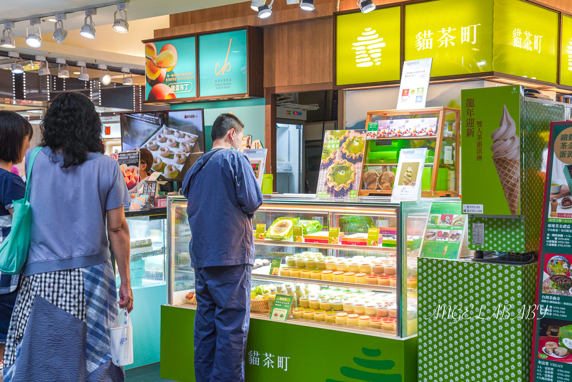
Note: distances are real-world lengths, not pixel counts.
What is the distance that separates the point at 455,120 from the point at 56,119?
3523 mm

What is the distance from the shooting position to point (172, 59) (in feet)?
23.3

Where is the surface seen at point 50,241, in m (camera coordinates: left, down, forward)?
(1.13, 0.24, 2.54)

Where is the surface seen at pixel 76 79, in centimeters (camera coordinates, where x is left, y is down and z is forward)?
(470, -249, 1191)

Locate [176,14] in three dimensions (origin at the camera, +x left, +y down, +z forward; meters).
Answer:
(1.54, -2.48, 7.46)

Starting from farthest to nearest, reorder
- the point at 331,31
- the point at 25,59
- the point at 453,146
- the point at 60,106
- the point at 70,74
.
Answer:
1. the point at 70,74
2. the point at 25,59
3. the point at 331,31
4. the point at 453,146
5. the point at 60,106

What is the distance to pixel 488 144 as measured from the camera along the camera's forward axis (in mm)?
2760

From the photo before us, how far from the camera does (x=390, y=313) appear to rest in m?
3.48

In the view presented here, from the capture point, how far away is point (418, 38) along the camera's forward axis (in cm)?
526

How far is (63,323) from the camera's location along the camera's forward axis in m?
2.53

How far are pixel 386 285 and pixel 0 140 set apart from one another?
2.58 meters

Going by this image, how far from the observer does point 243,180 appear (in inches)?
138

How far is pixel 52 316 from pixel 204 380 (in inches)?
57.4

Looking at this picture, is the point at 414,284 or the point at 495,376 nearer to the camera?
the point at 495,376

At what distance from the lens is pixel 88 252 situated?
2584 millimetres

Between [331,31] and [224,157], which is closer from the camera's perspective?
[224,157]

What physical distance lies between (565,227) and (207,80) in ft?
16.9

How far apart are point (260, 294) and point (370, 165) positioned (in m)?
1.62

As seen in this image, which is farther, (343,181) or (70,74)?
(70,74)

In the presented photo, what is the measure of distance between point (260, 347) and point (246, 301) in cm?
46

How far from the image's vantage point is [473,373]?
288 centimetres

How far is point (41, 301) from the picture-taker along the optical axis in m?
2.51

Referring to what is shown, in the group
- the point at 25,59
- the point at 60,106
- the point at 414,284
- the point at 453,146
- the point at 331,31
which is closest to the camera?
the point at 60,106
